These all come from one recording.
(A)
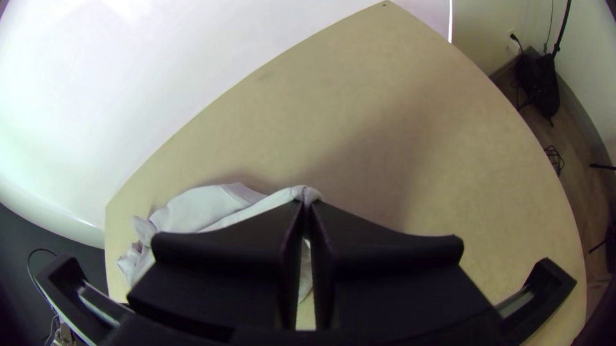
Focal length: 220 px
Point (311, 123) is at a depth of 32 centimetres.
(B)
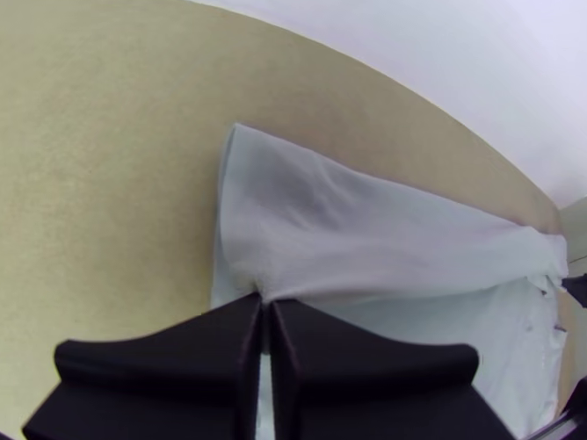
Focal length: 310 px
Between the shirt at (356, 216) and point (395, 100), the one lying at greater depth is point (395, 100).
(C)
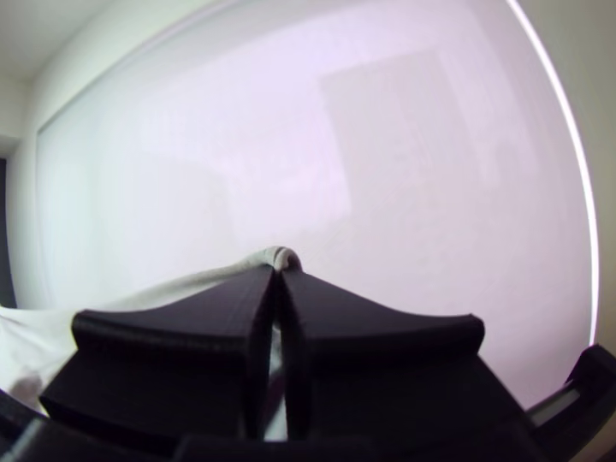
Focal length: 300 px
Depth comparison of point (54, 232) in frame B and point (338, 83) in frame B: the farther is point (338, 83) in frame B.
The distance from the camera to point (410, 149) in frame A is 24 centimetres.
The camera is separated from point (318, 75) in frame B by 24 centimetres.
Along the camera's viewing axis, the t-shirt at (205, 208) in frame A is 30 centimetres out.
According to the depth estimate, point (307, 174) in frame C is 60 centimetres from the camera.
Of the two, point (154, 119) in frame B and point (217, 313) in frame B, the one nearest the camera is point (217, 313) in frame B.
